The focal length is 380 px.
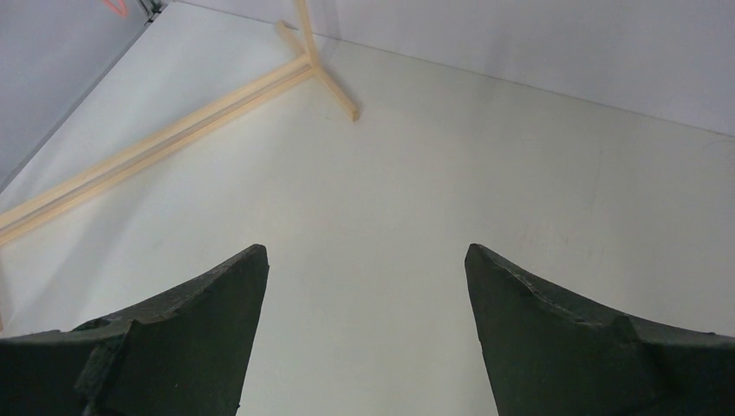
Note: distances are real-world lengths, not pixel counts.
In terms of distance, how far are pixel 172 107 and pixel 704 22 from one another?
79.4 cm

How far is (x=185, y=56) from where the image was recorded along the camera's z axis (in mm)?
715

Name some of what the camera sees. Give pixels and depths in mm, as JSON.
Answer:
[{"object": "table", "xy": [364, 217], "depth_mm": 552}]

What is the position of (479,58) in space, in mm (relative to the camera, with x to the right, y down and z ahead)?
(185, -254, 630)

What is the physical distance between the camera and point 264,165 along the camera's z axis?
599 millimetres

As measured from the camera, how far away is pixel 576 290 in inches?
19.29

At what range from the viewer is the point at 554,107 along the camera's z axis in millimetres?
615

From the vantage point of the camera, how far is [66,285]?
1.745ft

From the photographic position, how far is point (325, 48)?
2.308 feet

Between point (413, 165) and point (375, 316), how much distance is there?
236 millimetres

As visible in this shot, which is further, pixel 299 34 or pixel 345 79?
pixel 299 34

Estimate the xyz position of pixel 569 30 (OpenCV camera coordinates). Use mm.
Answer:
(284, -254, 530)

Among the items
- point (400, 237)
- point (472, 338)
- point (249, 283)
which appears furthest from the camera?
point (400, 237)

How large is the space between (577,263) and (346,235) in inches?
12.63

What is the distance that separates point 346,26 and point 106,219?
51.7cm

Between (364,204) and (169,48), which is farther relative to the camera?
(169,48)

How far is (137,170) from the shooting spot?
0.60m

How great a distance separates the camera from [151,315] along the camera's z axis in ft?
0.26
